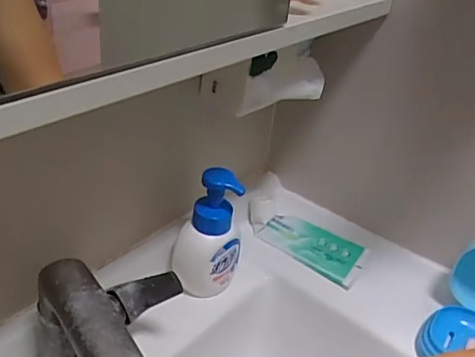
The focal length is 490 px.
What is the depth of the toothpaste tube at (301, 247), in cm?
66.3
